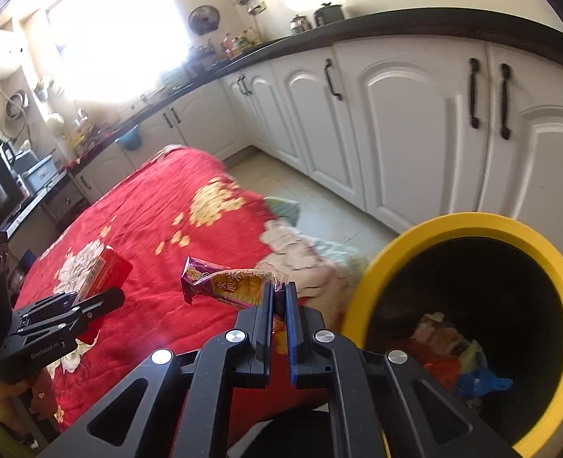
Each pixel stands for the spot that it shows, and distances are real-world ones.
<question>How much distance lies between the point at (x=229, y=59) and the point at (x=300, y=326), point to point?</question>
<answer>About 197.2 cm apart.</answer>
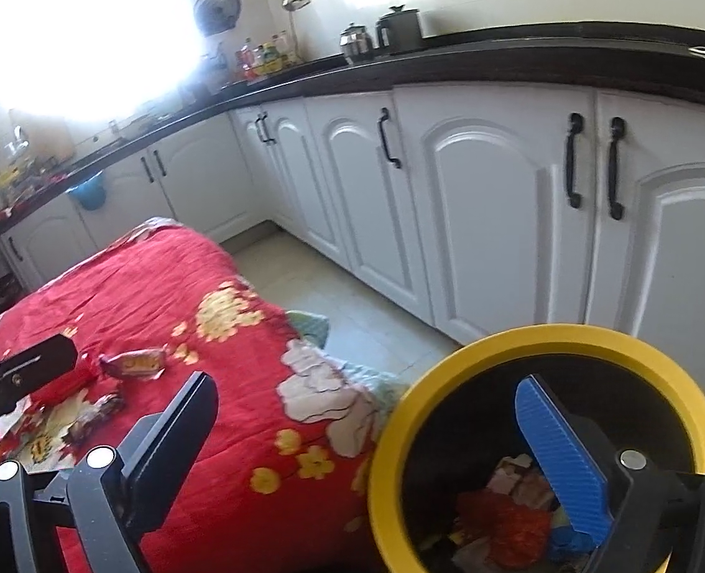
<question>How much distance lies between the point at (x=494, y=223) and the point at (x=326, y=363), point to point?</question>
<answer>About 42.5 cm apart.</answer>
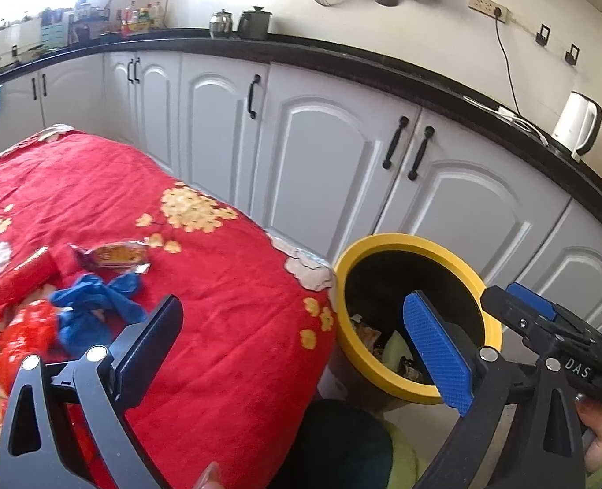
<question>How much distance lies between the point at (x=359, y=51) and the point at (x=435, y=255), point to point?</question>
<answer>About 93.9 cm apart.</answer>
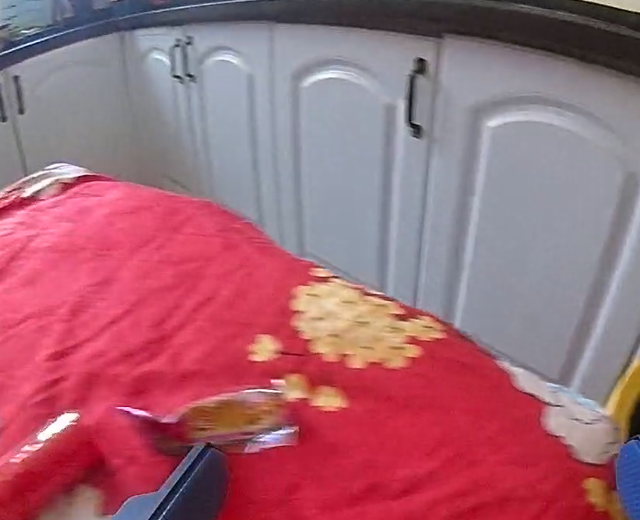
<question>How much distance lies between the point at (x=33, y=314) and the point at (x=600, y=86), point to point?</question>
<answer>About 62.4 cm apart.</answer>
